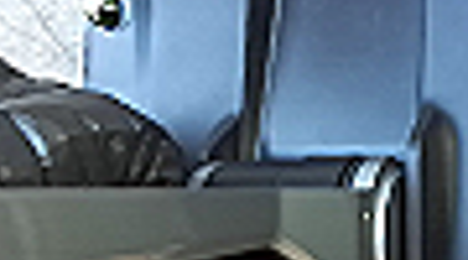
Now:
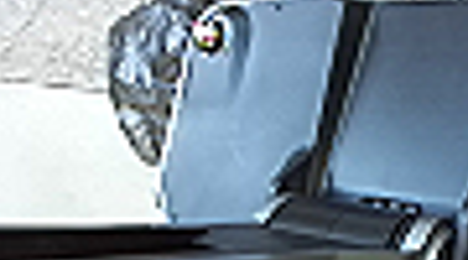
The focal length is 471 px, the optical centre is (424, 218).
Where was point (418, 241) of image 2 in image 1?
[367, 181]
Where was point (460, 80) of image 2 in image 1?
[385, 20]
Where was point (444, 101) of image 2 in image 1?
[372, 44]
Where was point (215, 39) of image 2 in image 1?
[113, 12]
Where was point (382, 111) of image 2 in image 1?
[308, 65]
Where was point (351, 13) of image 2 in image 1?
out of view
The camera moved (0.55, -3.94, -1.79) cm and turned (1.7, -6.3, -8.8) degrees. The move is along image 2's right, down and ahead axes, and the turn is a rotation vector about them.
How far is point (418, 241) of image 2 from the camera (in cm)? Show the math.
Same point in image 1: (367, 181)
Lens distortion: small
With the camera's turn undone = (367, 181) rotated by (-1.7, 6.3, 8.8) degrees = (424, 191)
Disparity in y = 191 − 241 = -50 px
Pixels from centre = 191 − 218 = -27 px
Depth = (focal length × move down − pixels from centre × move ahead) ÷ disparity = (471 × (-3.94) − (-27) × (-1.79)) ÷ (-50) = (-1855.74 − 48.33) ÷ (-50) = -1904.07 ÷ (-50) = 38.1 cm
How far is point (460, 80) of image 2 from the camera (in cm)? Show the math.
Same point in image 1: (385, 20)
Lens distortion: small
With the camera's turn undone = (385, 20) rotated by (-1.7, 6.3, 8.8) degrees = (466, 36)
Disparity in y = 36 − 80 = -44 px
Pixels from centre = 36 − 218 = -182 px
Depth = (focal length × move down − pixels from centre × move ahead) ÷ disparity = (471 × (-3.94) − (-182) × (-1.79)) ÷ (-44) = (-1855.74 − 325.78) ÷ (-44) = -2181.52 ÷ (-44) = 49.6 cm
